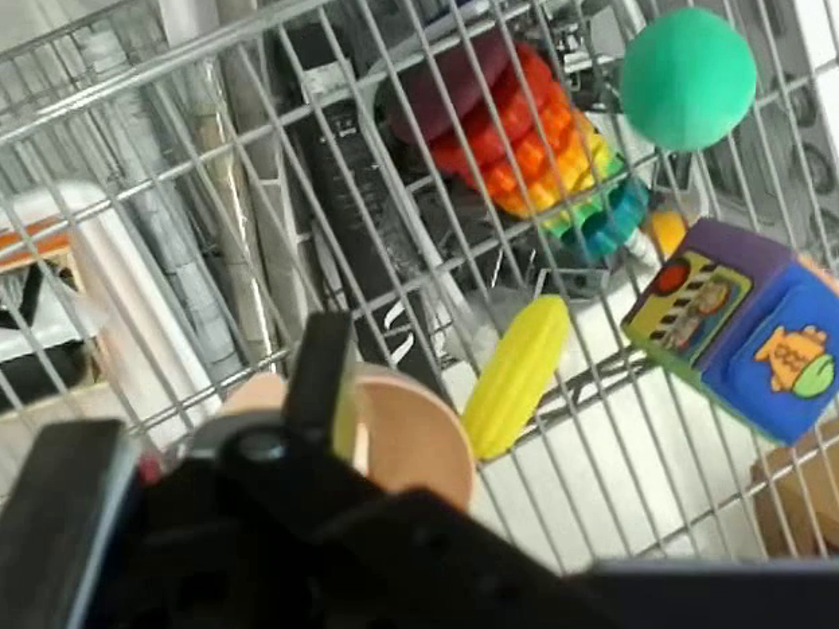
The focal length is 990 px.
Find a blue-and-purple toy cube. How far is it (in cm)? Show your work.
Position in the image: (756, 332)
Opposite edges: (704, 393), (803, 262)
Apparent size = sqrt((803 - 704)^2 + (393 - 262)^2) = 164 px
Real size: about 8.0 cm
Distance = focal length * real size / apparent size = 990 * 8.0 / 164 = 48.3 cm
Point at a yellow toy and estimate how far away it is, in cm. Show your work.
Position in the image: (518, 374)
Opposite edges: (489, 360), (544, 394)
Apparent size = sqrt((544 - 489)^2 + (394 - 360)^2) = 65 px
Real size: about 3.3 cm
Distance = focal length * real size / apparent size = 990 * 3.3 / 65 = 50.3 cm
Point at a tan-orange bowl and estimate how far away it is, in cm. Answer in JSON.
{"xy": [429, 438], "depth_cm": 47.4}
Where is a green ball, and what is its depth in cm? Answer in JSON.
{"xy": [689, 78], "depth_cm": 48.2}
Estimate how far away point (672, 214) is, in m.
1.02
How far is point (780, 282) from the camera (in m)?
0.48
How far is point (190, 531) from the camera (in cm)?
11.1
